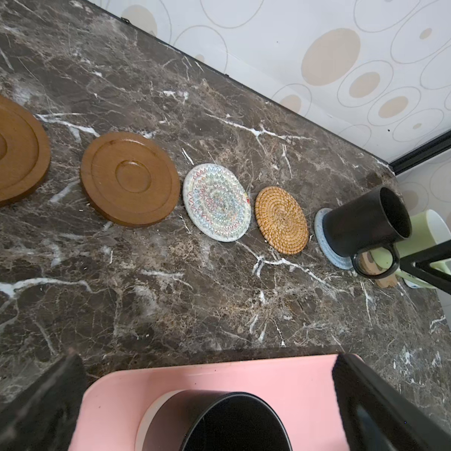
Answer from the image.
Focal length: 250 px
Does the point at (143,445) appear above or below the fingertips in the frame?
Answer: below
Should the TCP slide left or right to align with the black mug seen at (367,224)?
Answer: right
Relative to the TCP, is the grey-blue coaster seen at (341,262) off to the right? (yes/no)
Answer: yes
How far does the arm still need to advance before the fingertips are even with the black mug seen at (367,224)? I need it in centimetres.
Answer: 27.2 cm
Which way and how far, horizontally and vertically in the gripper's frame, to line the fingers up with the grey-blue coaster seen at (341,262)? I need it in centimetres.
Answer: right by 23.0 cm, down by 15.6 cm
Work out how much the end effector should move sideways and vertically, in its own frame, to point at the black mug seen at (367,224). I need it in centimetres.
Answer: right by 23.8 cm, down by 7.8 cm
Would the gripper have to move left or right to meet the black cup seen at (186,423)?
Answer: left
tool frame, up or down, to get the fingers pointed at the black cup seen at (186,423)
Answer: down
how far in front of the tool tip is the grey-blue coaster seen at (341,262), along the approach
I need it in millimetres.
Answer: 295 mm
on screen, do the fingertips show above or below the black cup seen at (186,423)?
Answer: above
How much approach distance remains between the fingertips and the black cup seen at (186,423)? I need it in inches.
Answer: 0.9 in
